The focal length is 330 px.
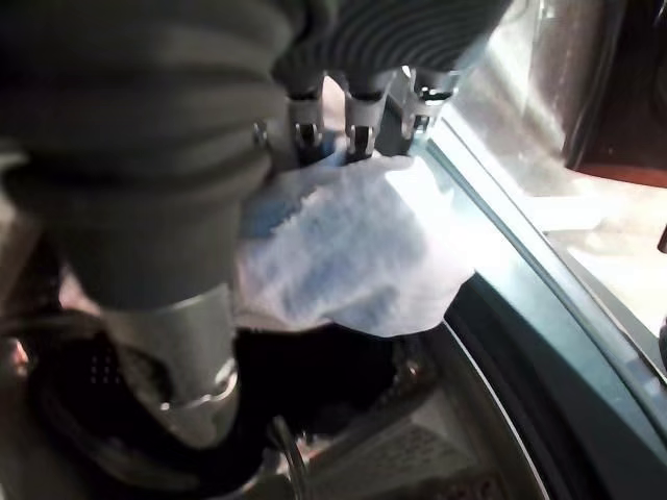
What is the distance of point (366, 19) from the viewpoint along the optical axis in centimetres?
6.4

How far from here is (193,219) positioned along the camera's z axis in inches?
2.13

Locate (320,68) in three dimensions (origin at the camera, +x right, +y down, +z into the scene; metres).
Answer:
(0.001, -0.045, 0.076)

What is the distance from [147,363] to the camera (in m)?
0.072

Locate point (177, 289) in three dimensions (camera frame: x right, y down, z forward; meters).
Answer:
(-0.026, 0.004, 0.061)

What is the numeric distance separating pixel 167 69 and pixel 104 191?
0.019 meters

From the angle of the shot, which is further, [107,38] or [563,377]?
[563,377]

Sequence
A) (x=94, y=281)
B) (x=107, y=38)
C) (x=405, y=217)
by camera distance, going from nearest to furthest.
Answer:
1. (x=107, y=38)
2. (x=94, y=281)
3. (x=405, y=217)

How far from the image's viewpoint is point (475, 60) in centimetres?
8.2

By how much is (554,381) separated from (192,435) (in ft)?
0.446

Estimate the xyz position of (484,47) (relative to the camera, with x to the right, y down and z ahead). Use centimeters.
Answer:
(4.0, -5.3, 8.0)

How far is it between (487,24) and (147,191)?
0.077 metres

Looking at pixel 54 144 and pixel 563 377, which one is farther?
pixel 563 377

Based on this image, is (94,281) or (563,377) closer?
(94,281)

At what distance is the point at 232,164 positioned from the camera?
0.054 metres

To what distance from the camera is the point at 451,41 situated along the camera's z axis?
7.2 cm

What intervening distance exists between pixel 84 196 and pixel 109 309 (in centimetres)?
2.5

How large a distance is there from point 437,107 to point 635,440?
0.151 m

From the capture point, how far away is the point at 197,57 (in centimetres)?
4.3

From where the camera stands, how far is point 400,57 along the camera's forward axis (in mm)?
75

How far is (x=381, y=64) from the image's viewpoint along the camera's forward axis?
0.076m

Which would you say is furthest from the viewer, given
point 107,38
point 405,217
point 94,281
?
point 405,217
